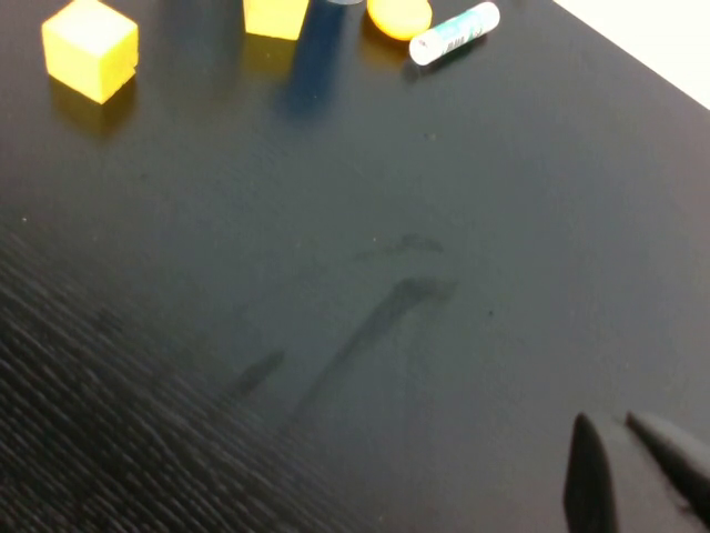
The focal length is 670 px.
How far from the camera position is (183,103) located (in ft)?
1.346

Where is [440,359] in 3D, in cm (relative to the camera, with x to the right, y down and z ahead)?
(5.3, 4.8, 37.8)

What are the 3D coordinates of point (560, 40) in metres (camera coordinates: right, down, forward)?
(0.179, -0.196, 0.565)

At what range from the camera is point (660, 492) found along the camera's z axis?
0.087 m

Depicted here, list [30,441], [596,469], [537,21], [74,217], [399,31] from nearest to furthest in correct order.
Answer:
[596,469], [30,441], [74,217], [399,31], [537,21]

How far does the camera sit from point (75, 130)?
378 mm

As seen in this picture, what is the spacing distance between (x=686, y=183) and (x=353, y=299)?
0.306 metres

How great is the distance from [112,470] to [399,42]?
357mm

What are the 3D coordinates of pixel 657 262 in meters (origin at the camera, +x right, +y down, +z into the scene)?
(0.215, -0.008, 0.468)

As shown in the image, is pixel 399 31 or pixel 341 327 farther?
pixel 399 31

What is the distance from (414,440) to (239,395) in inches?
3.70

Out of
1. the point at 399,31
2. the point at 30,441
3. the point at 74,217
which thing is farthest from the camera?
the point at 399,31

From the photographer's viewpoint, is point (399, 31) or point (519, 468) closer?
point (519, 468)

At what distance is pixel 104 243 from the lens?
35.1cm

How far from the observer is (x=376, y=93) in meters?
0.467

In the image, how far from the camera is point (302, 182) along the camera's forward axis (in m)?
0.409

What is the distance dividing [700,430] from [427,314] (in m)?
0.181

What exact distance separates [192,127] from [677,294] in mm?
337

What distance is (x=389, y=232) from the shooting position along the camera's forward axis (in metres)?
0.411

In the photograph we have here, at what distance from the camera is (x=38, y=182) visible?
0.356 metres

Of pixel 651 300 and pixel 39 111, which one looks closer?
pixel 39 111

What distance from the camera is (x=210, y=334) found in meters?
0.345

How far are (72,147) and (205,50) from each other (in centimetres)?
11.5
